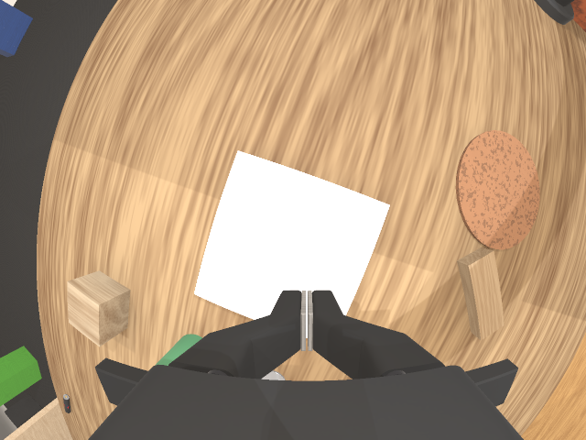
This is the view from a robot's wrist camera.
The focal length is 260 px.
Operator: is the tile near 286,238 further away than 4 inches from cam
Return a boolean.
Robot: true
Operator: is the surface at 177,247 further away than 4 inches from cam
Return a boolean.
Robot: true
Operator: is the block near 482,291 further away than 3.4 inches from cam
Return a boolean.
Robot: true
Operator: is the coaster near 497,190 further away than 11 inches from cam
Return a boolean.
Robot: false
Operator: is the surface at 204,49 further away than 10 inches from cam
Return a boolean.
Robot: false
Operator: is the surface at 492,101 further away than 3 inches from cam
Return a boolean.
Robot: true
